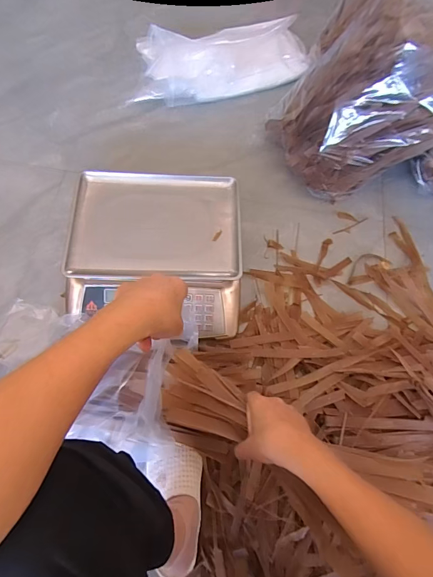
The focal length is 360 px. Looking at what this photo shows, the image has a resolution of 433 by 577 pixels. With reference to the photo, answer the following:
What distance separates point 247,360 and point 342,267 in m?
0.309

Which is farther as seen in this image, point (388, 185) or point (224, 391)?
point (388, 185)

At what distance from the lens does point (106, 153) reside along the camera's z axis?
2.915 feet

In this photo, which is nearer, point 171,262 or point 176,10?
point 171,262

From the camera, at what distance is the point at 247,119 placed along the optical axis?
93.1 centimetres

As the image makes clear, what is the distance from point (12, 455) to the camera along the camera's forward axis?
21.5 cm

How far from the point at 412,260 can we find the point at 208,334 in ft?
1.608

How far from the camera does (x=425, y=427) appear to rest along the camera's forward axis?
2.099 ft

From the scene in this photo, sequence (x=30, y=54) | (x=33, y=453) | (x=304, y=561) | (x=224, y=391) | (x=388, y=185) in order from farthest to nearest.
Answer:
(x=30, y=54)
(x=388, y=185)
(x=304, y=561)
(x=224, y=391)
(x=33, y=453)

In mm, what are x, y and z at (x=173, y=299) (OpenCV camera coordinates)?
(-42, 11, 348)

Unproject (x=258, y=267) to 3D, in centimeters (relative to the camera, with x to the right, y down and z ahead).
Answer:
(9.3, -4.6, 79.2)

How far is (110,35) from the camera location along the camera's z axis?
1.007 meters

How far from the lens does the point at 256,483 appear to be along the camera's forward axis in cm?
60.2

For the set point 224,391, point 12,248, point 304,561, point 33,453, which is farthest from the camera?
point 12,248

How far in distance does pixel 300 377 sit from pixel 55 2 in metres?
1.318

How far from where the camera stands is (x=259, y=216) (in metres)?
0.849

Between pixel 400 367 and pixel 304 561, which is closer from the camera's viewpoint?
pixel 304 561

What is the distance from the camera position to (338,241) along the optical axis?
32.70 inches

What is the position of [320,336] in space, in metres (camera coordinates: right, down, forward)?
(0.208, 0.096, 0.716)

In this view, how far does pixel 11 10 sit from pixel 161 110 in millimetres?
633

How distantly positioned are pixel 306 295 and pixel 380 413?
26.4 centimetres

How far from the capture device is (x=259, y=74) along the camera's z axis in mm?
950

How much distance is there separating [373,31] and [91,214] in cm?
62.3
